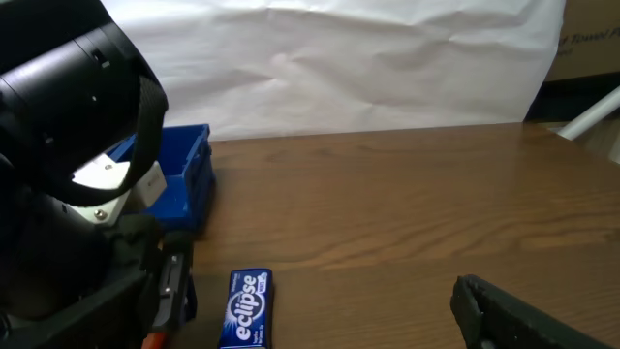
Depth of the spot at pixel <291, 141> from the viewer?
0.602 metres
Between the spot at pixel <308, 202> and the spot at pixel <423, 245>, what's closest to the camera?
The spot at pixel <423, 245>
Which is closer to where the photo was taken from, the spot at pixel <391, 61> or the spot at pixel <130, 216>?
The spot at pixel <130, 216>
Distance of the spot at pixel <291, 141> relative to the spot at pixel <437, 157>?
0.261 metres
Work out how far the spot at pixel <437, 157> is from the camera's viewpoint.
0.532 metres
